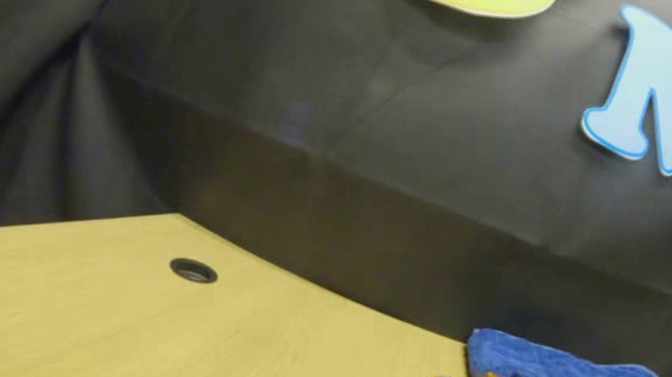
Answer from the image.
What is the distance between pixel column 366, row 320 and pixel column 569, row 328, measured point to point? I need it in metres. 0.306
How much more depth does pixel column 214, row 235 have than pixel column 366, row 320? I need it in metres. 0.102
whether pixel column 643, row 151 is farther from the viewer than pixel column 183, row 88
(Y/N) N
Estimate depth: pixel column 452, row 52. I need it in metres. 0.494
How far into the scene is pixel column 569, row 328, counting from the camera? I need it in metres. 0.437
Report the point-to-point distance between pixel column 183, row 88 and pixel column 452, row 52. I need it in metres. 0.431
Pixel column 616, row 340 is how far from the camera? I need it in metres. 0.416
